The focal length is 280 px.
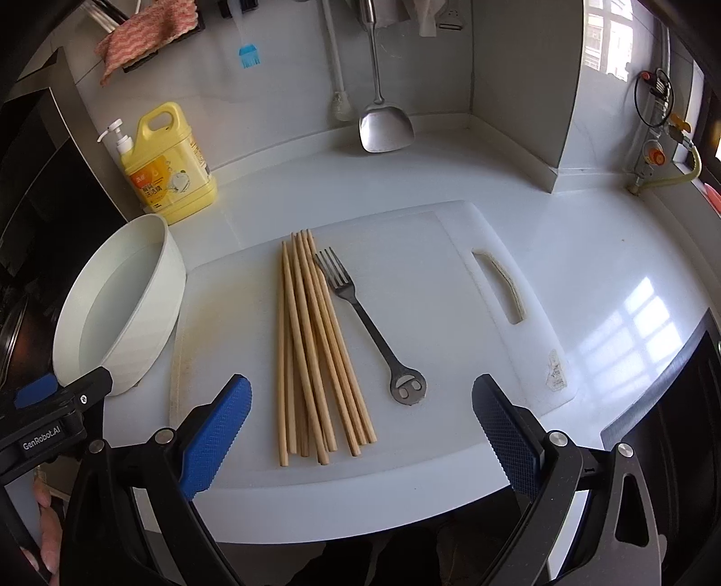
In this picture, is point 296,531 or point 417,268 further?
point 417,268

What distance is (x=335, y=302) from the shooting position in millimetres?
267

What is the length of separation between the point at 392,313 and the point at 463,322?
6.5 centimetres

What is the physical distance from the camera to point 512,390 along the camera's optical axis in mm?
202

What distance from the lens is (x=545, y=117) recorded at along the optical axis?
28.8 centimetres

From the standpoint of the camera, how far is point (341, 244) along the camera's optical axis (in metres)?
0.31

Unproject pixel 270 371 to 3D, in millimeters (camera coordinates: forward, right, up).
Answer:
(238, -82, -57)

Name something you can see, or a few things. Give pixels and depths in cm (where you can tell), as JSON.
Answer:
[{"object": "fork", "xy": [367, 325], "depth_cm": 24.8}, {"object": "board", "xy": [427, 289], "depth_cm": 26.4}, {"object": "chopsticks", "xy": [315, 347], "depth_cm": 23.4}, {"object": "basin", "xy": [117, 302]}]

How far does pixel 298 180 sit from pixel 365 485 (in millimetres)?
435

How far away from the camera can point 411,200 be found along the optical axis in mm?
352

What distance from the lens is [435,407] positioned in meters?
0.20

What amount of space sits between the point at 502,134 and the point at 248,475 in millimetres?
623

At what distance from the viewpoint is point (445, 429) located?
19.5 cm

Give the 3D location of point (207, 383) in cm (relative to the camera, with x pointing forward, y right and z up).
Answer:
(23.9, -15.3, -7.5)

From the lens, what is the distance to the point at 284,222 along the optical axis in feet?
1.18

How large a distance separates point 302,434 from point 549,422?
8.21 inches

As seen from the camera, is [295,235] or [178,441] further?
[295,235]

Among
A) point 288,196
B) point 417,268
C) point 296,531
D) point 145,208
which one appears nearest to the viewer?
point 296,531
